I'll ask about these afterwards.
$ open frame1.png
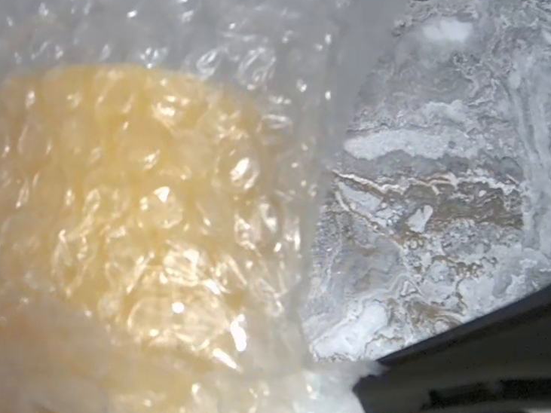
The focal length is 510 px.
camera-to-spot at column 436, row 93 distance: 280 millimeters
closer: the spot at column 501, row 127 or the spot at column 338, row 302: the spot at column 338, row 302
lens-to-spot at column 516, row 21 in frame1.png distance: 324 millimeters
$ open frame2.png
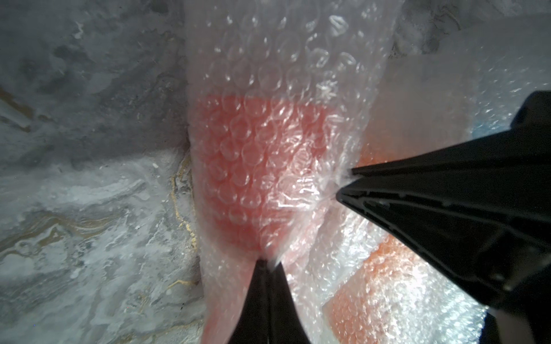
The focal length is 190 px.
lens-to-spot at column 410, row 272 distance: 145 millimeters
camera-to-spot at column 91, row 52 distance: 113 millimeters
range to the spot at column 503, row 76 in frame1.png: 309 millimeters
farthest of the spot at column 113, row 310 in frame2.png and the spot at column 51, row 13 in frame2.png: the spot at column 113, row 310 in frame2.png
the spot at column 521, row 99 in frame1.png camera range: 312 millimeters
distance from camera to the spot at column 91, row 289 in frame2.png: 137 millimeters
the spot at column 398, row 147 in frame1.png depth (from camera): 260 millimeters
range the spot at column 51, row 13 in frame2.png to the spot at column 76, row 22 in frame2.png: 11 millimeters
